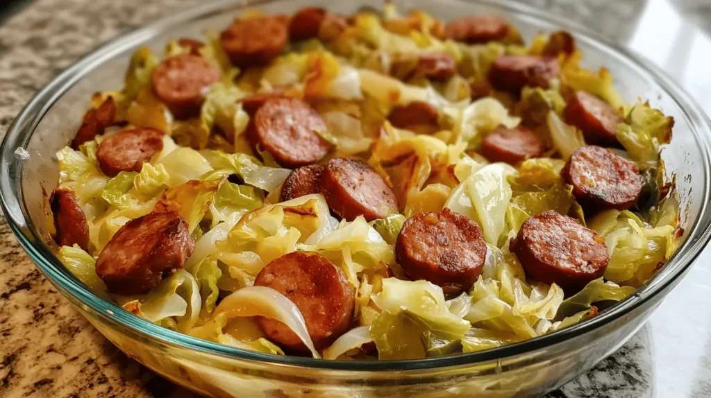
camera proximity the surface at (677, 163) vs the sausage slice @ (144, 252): The sausage slice @ (144, 252)
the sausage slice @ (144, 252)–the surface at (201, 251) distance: 0.025 metres
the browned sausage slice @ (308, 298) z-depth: 0.327 metres
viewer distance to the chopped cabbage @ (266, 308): 0.321 metres
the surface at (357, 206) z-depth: 0.366 metres
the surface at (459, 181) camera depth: 0.389 metres
